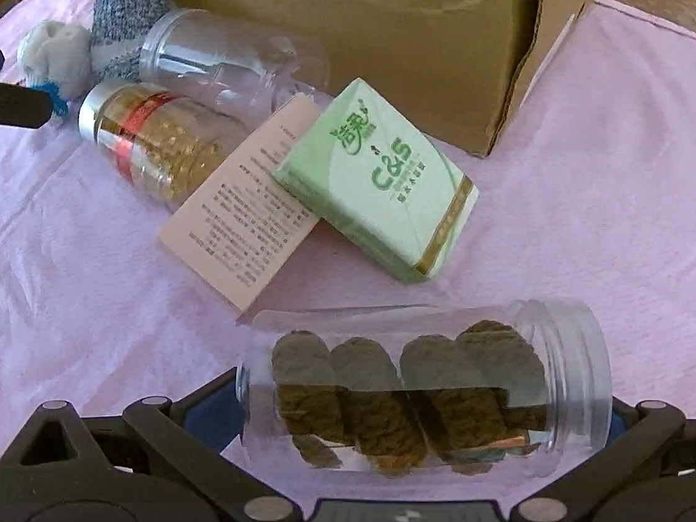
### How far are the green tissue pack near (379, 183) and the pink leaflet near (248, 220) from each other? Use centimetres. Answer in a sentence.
The distance of the green tissue pack near (379, 183) from the pink leaflet near (248, 220) is about 4.3 centimetres.

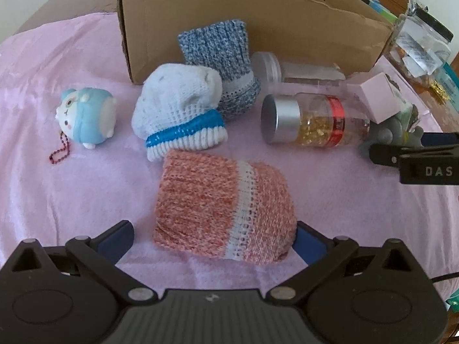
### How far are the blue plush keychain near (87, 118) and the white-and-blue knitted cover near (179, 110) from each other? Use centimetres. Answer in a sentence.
The distance of the blue plush keychain near (87, 118) from the white-and-blue knitted cover near (179, 110) is about 6.9 centimetres.

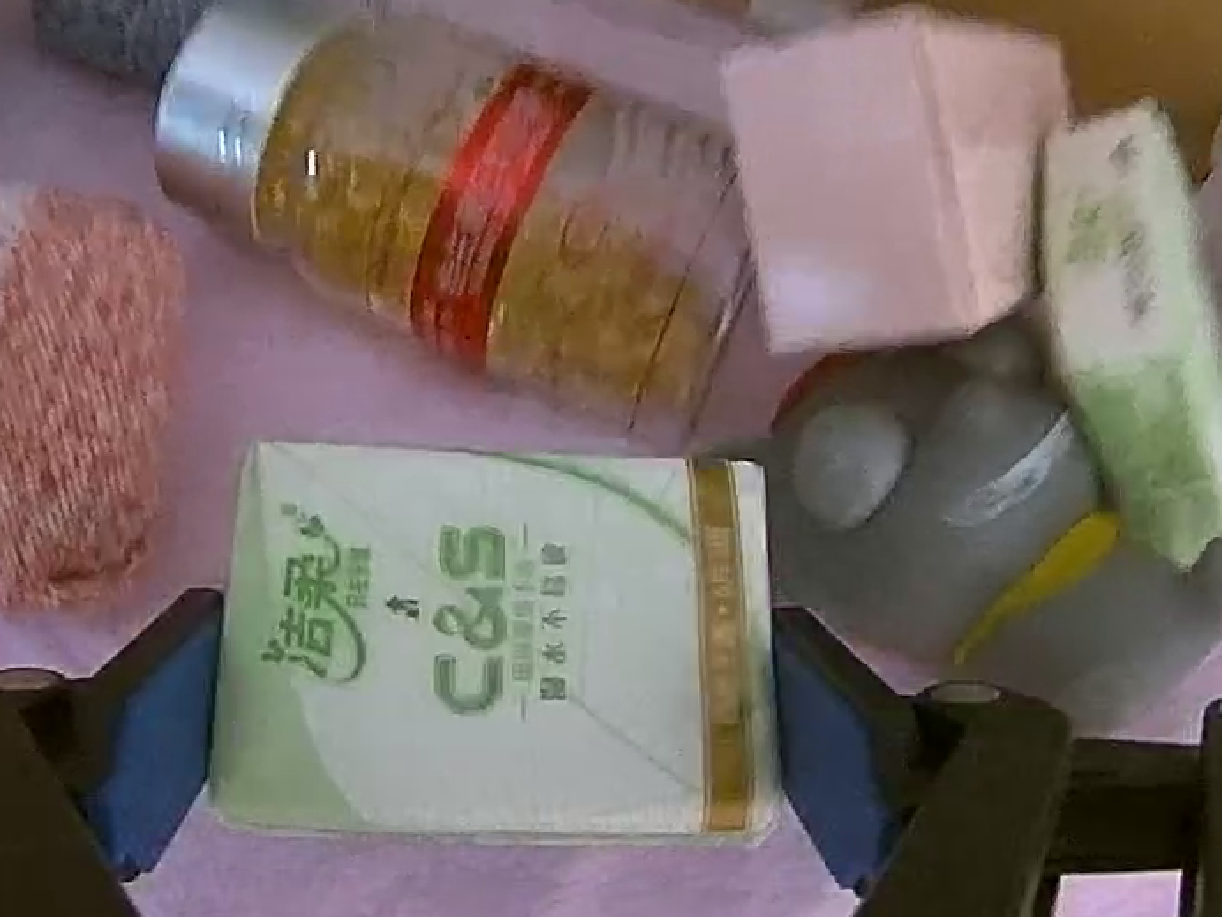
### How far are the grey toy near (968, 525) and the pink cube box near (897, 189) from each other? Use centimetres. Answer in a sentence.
The distance of the grey toy near (968, 525) from the pink cube box near (897, 189) is about 4.3 centimetres.

